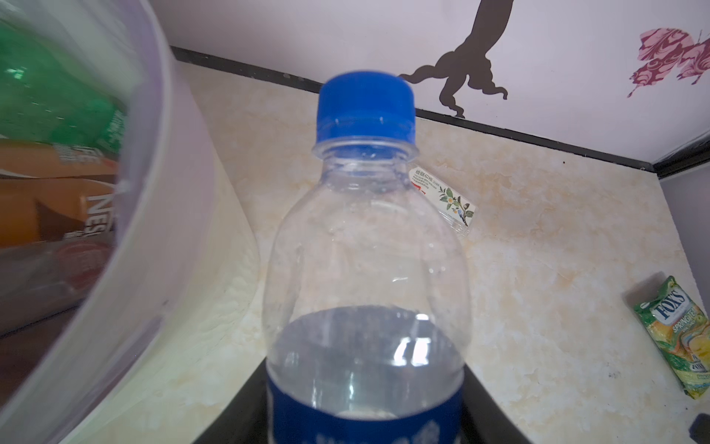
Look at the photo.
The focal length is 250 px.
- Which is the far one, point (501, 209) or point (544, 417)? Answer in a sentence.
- Ranking point (501, 209) and point (544, 417) by depth, the farther comes out as point (501, 209).
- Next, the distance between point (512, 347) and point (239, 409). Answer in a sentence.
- The direct distance between point (512, 347) and point (239, 409) works out to 0.457 m.
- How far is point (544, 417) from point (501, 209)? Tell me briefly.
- Straight-line distance, point (544, 417) to point (501, 209): 0.308 m.
